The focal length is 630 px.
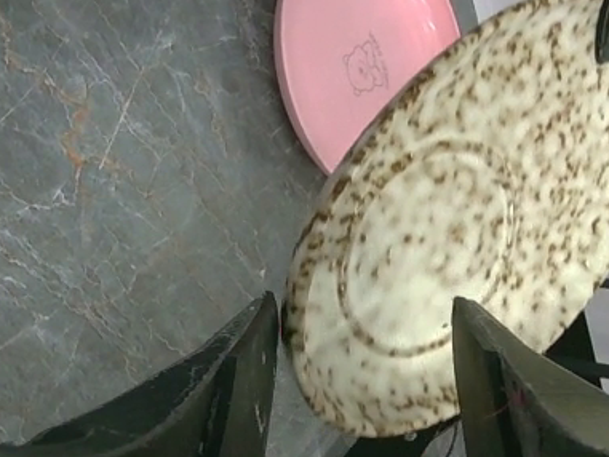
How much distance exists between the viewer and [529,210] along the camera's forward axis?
19.8 centimetres

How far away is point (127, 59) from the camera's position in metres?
0.33

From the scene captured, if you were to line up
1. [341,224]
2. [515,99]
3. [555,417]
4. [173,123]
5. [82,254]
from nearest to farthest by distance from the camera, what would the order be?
[555,417], [341,224], [515,99], [82,254], [173,123]

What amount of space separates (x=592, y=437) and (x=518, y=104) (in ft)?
0.43

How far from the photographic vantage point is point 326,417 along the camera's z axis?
0.16 metres

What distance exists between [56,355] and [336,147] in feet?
0.69

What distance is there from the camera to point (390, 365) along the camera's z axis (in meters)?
0.18

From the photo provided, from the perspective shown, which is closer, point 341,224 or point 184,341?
point 341,224

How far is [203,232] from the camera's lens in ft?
1.18

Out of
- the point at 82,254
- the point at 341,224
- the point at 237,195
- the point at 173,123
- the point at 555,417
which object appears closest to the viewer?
the point at 555,417

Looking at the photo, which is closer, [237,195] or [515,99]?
[515,99]

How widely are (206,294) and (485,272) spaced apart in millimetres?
201

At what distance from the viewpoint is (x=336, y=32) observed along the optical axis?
426mm

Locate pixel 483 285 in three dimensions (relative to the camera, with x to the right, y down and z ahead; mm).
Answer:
(57, 18, 195)

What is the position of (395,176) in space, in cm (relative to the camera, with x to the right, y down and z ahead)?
(2.4, -1.4, 16.5)

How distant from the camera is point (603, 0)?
0.18 meters

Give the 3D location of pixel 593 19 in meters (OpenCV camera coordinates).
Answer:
(0.090, -0.065, 0.184)

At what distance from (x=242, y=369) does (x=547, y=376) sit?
0.163 ft

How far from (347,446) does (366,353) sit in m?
0.29

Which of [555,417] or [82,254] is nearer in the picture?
[555,417]

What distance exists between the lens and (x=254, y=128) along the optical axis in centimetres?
38.5

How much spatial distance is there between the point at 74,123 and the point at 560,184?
0.739ft

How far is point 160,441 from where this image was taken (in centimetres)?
7.2
